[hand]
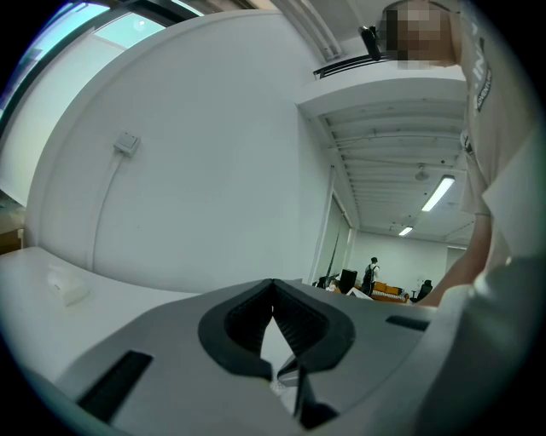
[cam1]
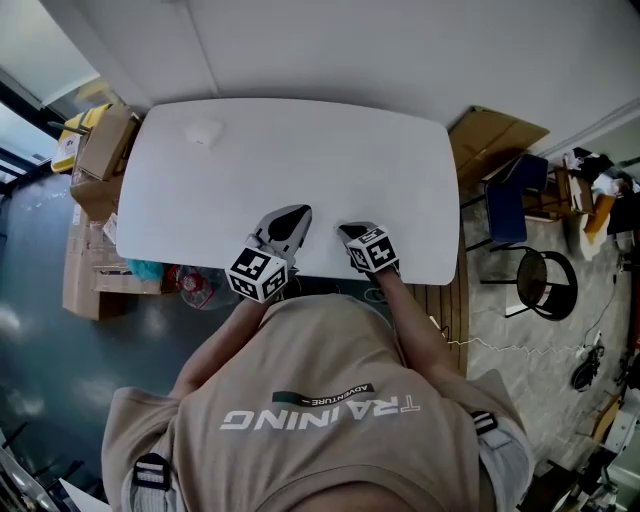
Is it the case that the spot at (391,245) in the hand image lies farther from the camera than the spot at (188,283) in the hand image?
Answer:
yes
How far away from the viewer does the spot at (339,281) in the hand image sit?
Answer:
10.1 feet
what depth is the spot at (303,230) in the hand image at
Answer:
4.3 feet
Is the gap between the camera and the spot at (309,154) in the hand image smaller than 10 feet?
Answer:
yes
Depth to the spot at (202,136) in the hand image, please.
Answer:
1.6 feet
